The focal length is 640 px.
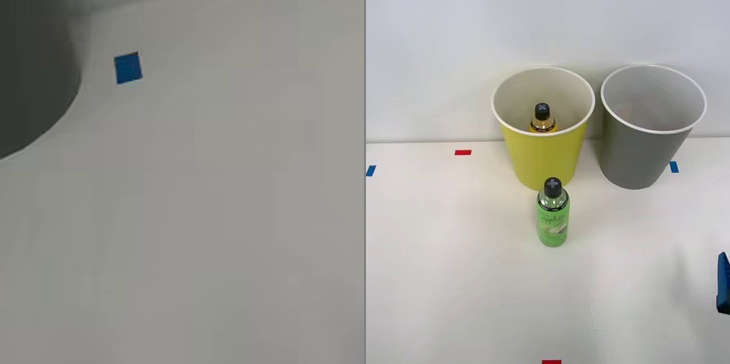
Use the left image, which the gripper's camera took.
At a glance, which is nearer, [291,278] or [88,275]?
[291,278]

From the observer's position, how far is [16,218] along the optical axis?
1.218ft

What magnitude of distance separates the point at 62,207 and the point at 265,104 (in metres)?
0.139

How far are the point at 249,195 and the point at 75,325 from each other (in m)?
0.110

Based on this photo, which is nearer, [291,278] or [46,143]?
[291,278]

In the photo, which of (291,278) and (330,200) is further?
(330,200)

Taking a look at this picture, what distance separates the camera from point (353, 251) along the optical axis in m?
0.309

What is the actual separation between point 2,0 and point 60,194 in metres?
0.118

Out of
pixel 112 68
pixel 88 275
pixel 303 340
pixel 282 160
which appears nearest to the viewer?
pixel 303 340

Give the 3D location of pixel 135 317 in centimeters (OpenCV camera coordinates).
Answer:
(-2.2, 6.1, 30.7)

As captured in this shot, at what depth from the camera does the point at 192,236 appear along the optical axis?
1.102ft

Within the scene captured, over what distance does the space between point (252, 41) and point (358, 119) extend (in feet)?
0.387

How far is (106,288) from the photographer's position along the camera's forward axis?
1.060ft

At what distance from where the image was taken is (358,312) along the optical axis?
28.6 cm

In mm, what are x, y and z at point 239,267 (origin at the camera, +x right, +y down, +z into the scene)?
(27, 39, 316)

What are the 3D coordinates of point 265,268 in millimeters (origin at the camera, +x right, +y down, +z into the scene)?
(39, 39, 312)

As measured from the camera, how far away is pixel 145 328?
0.302 meters

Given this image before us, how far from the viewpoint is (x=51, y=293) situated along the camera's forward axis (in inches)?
12.90

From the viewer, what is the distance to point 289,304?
296 millimetres

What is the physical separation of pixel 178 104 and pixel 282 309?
0.558 feet

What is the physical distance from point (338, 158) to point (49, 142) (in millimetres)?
184

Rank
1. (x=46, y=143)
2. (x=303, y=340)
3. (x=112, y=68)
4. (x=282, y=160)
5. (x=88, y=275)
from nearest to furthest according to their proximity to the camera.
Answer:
1. (x=303, y=340)
2. (x=88, y=275)
3. (x=282, y=160)
4. (x=46, y=143)
5. (x=112, y=68)

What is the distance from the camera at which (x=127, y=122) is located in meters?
0.415
